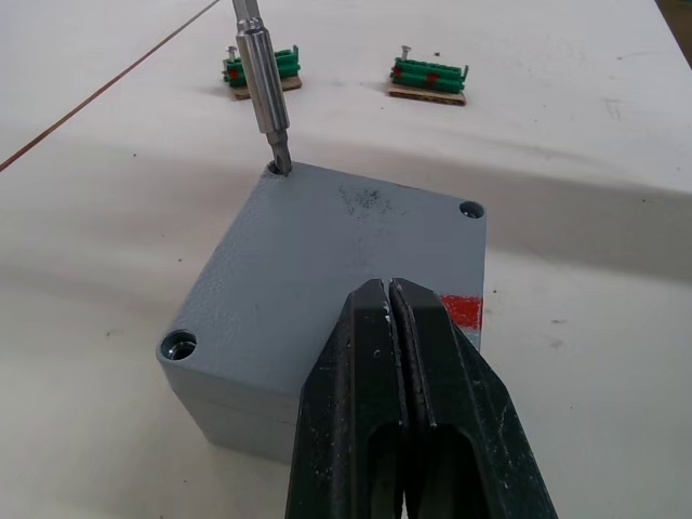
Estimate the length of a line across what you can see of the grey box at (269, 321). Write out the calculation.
Actual size: about 9.2 cm
Edges: (178, 397), (428, 192)
Size in pixels = sqrt((428 - 178)^2 + (397 - 192)^2) = 323 px
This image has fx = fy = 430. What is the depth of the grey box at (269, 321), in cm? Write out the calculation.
Depth = focal length * actual size / size in pixels = 430 * 9.2 / 323 = 12.2 cm
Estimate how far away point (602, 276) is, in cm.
19.4
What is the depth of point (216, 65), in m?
0.279
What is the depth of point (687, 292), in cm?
19.3
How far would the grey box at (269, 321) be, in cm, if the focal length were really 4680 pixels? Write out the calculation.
Depth = focal length * actual size / size in pixels = 4680 * 9.2 / 323 = 133.3 cm
